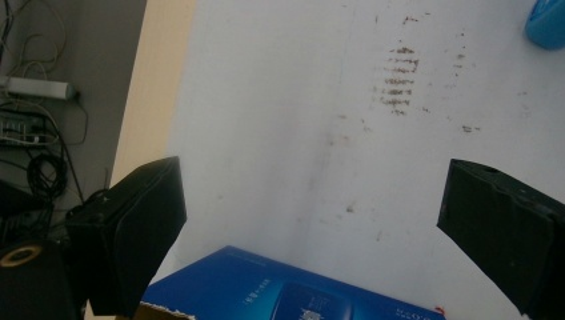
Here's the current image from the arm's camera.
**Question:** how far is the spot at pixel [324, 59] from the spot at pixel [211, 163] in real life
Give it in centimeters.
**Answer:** 18.3

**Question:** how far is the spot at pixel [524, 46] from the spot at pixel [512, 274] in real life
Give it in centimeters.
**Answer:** 31.6

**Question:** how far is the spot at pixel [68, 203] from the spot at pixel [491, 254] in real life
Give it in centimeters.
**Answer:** 155.5

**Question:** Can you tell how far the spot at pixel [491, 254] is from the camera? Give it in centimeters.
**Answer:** 7.1

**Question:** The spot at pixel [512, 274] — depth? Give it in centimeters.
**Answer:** 6.4

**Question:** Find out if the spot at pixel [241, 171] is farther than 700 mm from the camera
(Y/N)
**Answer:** N.

